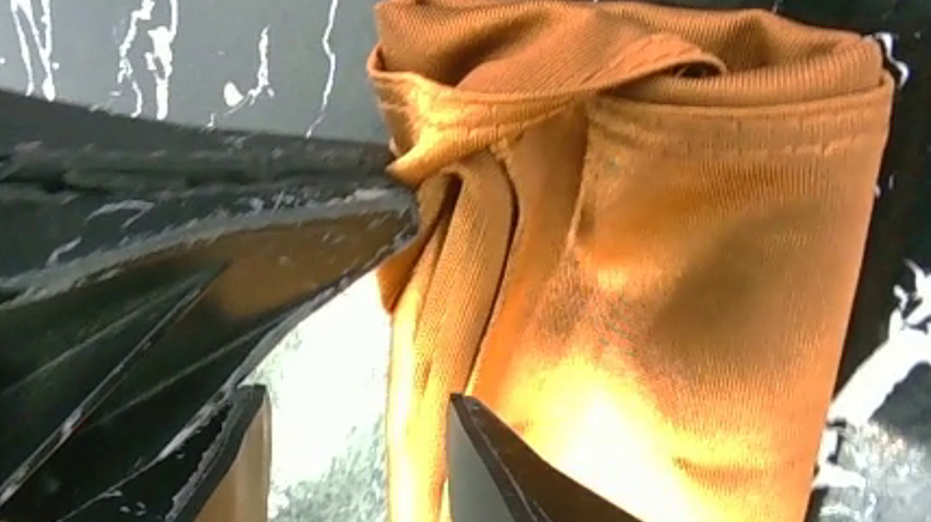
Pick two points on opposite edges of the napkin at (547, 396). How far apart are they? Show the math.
Actual size ~ 8.5 cm
Opposite edges: (388, 396), (832, 396)
Apparent size = 832 - 388 = 444 px
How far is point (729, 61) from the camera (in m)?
0.12
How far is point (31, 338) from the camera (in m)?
0.12
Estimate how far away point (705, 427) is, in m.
0.14
